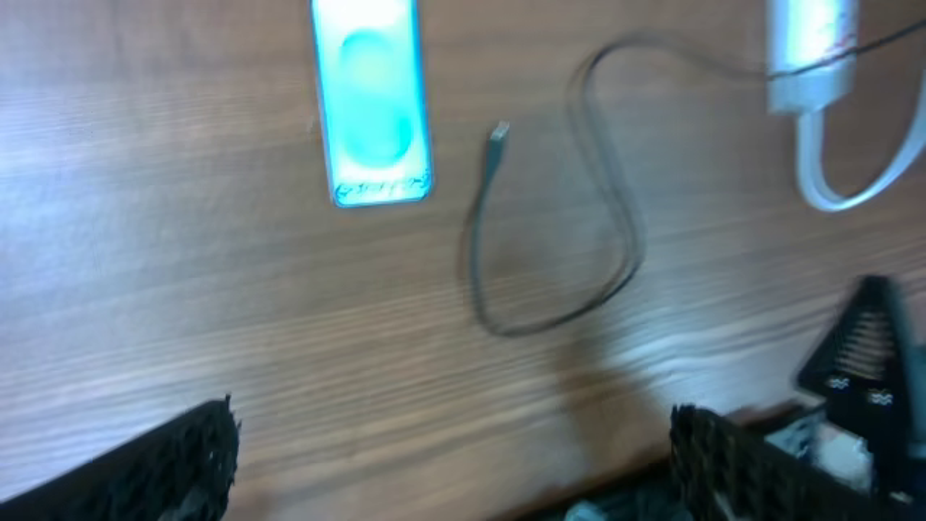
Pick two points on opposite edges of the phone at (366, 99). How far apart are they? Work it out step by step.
Real size ≈ 7.3 cm
Edges: (320, 104), (424, 94)
Apparent size = √((424 − 320)² + (104 − 94)²) = 104 px
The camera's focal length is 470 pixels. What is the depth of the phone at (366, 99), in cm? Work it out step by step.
Distance = focal length × real size ÷ apparent size = 470 × 7.3 ÷ 104 = 33.0 cm
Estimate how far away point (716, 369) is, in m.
0.47
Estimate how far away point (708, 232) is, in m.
0.45
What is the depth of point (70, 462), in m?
0.31
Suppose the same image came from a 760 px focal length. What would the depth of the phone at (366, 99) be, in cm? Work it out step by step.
Distance = focal length × real size ÷ apparent size = 760 × 7.3 ÷ 104 = 53.3 cm
